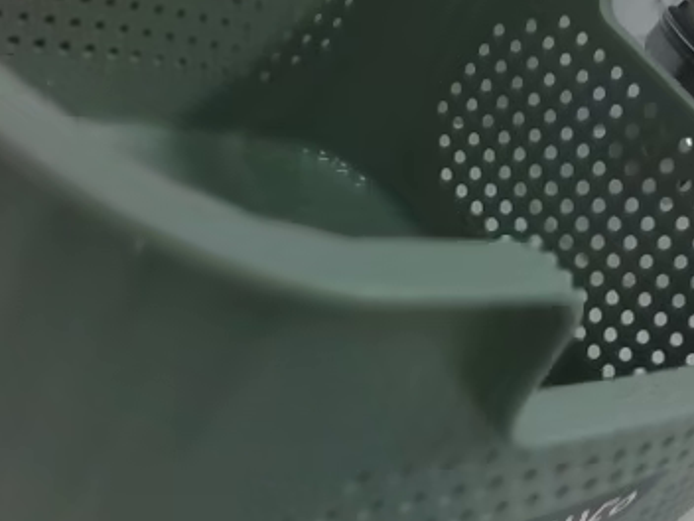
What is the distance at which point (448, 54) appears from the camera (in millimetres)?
499

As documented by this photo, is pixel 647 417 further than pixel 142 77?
No

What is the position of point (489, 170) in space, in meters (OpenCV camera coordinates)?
(0.059, -0.037, 0.498)

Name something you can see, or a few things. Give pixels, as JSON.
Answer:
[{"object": "bin wall", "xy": [30, 486]}]

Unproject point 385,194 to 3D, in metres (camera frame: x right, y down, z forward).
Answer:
(0.017, -0.029, 0.529)

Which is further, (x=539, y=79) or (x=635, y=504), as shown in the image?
(x=539, y=79)

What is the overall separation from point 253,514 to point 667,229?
307 mm

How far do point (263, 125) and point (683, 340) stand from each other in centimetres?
19.1

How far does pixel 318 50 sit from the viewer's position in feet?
1.620

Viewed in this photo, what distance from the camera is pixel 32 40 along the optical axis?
1.347 ft

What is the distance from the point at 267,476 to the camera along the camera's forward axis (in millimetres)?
173

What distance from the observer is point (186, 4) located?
437 millimetres

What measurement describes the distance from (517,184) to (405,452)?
318mm

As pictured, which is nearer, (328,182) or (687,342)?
(687,342)

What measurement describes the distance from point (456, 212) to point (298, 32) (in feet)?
0.329

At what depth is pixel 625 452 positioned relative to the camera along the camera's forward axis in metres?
0.247

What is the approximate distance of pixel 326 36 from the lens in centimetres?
49.0

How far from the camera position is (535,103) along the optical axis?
481mm
